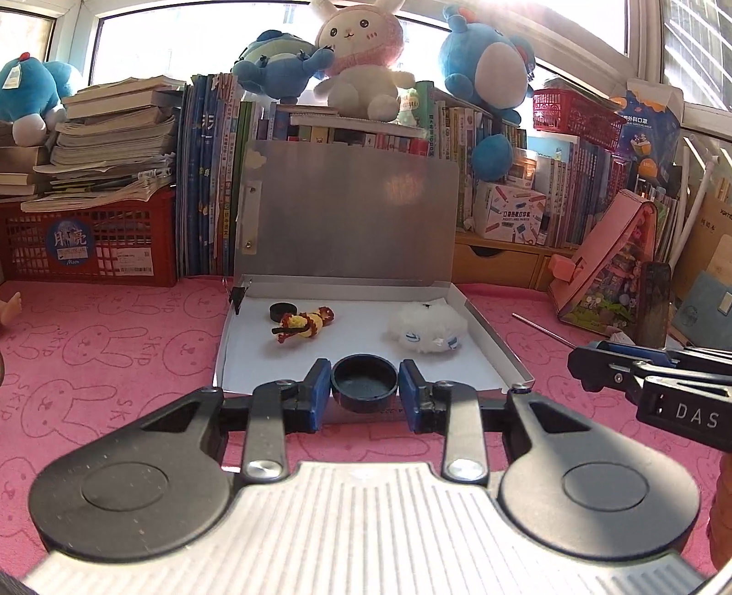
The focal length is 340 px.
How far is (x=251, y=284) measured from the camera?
1.414 feet

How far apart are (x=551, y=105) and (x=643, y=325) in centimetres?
45.6

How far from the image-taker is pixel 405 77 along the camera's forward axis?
47.5 centimetres

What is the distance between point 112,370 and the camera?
264mm

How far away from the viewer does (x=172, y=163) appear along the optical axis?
37.8cm

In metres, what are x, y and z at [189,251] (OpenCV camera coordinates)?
(-0.255, -0.053, 0.447)

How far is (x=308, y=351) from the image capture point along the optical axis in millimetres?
356

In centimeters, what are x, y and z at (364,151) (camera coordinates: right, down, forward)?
(-0.2, -19.3, 46.1)

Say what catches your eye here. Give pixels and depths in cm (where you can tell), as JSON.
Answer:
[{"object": "small black cap", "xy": [282, 311]}, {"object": "open metal tin", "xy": [492, 341], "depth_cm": 38.3}, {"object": "white fluffy toy", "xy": [428, 329], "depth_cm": 37.0}, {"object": "black binder clip", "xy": [238, 298], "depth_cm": 37.1}]

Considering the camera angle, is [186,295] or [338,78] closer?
[186,295]

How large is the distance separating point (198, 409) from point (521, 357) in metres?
0.41

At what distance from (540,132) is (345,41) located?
443mm

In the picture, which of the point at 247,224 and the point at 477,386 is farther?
the point at 247,224

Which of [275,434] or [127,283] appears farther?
[127,283]

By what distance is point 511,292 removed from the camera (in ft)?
1.85

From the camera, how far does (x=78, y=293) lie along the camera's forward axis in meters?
0.37

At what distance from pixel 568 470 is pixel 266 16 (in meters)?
0.77

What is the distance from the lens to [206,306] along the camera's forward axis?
16.02 inches
